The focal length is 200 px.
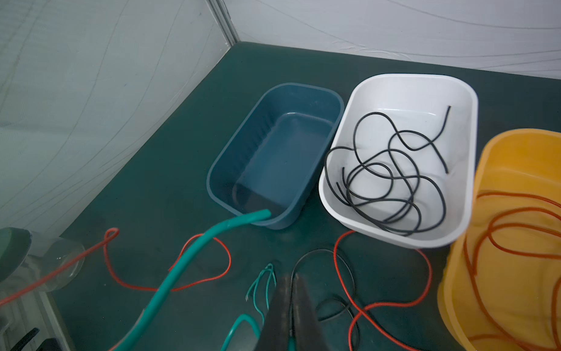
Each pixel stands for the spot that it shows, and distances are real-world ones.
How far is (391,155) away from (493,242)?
0.155m

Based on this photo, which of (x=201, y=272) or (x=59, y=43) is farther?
(x=59, y=43)

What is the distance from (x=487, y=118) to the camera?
0.999 feet

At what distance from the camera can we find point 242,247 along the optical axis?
333mm

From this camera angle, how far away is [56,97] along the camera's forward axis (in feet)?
1.398

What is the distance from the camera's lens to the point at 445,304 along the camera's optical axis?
0.179m

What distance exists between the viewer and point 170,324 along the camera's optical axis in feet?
1.028

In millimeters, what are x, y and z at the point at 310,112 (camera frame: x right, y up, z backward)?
(61, 119, -402)

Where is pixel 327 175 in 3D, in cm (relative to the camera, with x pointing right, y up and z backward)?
(6.6, 0.0, -28.0)

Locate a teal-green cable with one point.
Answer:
(191, 257)

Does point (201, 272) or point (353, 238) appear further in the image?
point (201, 272)

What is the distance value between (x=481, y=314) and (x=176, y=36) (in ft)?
2.548

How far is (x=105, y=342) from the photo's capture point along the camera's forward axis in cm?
33.3

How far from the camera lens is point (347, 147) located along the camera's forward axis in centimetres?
29.4

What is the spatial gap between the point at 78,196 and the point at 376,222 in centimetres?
65.2

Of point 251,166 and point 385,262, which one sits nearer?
point 385,262

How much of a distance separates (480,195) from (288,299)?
0.313 meters

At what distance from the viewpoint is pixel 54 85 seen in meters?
0.419
